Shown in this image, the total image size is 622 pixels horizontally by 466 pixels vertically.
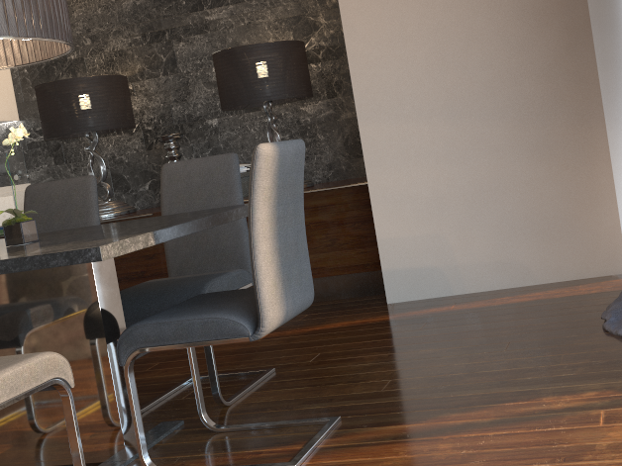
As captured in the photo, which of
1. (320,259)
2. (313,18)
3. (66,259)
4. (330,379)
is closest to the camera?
(66,259)

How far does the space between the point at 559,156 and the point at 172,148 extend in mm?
2654

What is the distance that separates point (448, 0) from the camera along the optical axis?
4.61 m

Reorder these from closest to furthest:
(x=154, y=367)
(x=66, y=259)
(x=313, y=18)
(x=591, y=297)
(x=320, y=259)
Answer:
(x=66, y=259)
(x=591, y=297)
(x=154, y=367)
(x=320, y=259)
(x=313, y=18)

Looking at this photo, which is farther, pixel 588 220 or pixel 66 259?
pixel 588 220

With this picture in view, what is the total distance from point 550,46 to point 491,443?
104 inches

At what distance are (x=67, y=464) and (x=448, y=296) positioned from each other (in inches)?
93.0

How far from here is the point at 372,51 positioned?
4759mm

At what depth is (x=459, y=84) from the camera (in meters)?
4.66

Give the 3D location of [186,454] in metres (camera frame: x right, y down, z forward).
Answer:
(-0.40, 0.72, 3.00)

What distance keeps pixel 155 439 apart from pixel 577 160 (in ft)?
8.60

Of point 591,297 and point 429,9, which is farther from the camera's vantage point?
point 429,9

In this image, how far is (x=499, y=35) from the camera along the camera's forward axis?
4.56 metres

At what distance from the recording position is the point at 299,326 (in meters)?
4.77

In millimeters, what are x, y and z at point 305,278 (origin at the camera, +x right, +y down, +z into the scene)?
(-15, 147, 2889)

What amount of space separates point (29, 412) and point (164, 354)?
1.57 meters

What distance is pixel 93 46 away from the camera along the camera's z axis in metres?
6.45

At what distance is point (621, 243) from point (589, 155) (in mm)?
506

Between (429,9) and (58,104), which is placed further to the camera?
(58,104)

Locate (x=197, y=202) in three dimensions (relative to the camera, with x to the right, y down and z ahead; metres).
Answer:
(-0.48, -0.14, 3.86)

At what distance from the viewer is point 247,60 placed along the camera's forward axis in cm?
539

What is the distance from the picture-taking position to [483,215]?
471 centimetres

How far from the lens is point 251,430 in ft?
10.2
